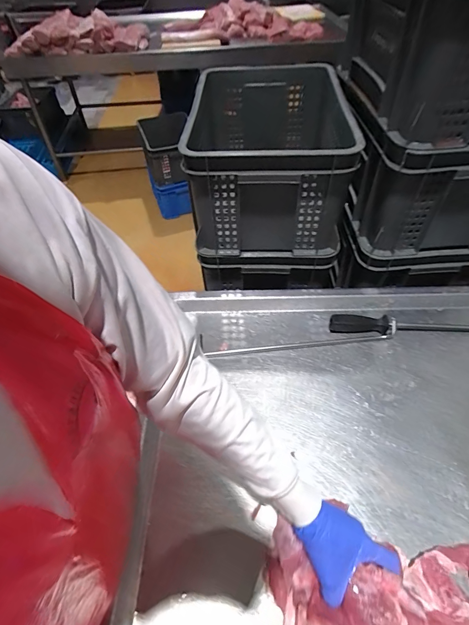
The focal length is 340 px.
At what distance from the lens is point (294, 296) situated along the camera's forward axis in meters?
0.801

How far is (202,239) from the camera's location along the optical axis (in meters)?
0.828

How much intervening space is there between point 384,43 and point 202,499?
98.5cm

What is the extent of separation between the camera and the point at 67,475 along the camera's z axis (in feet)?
0.708

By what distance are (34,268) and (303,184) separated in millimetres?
598

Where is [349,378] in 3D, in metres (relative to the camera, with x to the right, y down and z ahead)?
(0.235, 0.134, 0.690)

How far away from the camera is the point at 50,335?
0.719 ft

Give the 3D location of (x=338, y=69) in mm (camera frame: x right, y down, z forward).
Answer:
(291, -683, 958)

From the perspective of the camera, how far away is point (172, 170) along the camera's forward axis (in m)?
2.306

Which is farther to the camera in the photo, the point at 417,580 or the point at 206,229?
the point at 206,229

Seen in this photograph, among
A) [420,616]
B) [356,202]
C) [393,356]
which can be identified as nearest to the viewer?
[420,616]

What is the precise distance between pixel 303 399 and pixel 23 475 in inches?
21.58

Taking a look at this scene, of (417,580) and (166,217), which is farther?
(166,217)

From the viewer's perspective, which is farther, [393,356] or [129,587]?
[393,356]

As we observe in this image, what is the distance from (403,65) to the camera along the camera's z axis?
64.4 cm

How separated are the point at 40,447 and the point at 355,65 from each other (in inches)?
41.20

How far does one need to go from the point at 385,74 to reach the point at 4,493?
3.062ft

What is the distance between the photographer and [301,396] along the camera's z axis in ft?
2.211

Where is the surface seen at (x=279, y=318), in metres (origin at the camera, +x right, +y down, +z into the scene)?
(0.105, 0.014, 0.789)

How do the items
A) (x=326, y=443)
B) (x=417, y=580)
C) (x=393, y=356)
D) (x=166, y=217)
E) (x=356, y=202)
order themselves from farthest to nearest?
(x=166, y=217), (x=356, y=202), (x=393, y=356), (x=326, y=443), (x=417, y=580)

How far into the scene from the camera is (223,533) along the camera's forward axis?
566 millimetres

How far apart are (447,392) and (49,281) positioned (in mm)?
717

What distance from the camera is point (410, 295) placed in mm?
785
